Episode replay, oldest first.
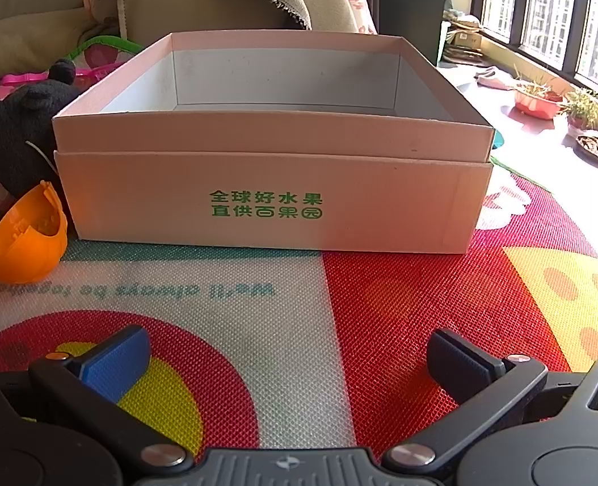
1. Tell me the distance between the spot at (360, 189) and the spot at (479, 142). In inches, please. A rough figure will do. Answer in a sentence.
They're about 2 in apart.
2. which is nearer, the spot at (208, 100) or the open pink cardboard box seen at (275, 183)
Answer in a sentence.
The open pink cardboard box seen at (275, 183) sits closer.
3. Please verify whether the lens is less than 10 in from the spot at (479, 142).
yep
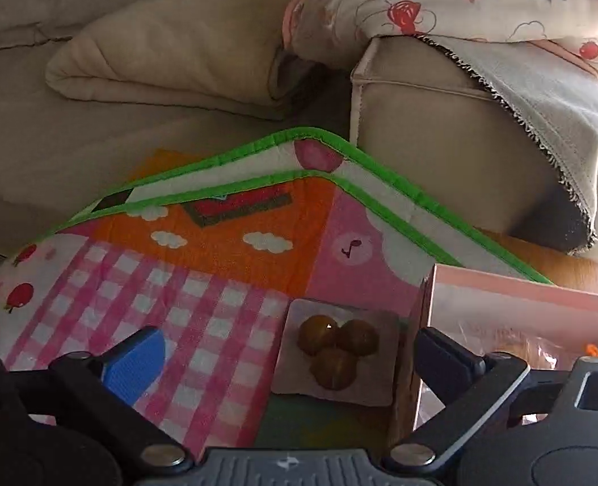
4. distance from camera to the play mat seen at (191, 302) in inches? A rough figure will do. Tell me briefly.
12 in.
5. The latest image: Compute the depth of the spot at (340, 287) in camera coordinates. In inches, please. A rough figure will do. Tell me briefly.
Close to 12 in.
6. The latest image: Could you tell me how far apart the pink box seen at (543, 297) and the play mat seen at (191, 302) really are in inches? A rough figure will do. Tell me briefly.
Somewhere around 10 in.
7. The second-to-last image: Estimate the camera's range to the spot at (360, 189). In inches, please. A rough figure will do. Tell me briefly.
Around 7 in.
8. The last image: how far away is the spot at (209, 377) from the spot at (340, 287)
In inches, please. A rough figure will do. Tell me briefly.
About 5 in apart.
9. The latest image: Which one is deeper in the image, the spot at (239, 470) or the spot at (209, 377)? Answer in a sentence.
It's the spot at (209, 377).
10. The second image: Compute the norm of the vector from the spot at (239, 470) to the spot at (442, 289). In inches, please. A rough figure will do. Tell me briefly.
Close to 9 in.
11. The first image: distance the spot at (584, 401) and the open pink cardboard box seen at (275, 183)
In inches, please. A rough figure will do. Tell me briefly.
Roughly 6 in in a straight line.
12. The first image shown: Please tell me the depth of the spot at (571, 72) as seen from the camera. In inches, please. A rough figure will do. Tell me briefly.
Maybe 82 in.
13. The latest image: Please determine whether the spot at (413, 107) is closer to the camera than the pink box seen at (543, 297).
nope
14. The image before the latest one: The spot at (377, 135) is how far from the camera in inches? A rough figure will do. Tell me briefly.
About 7 in.
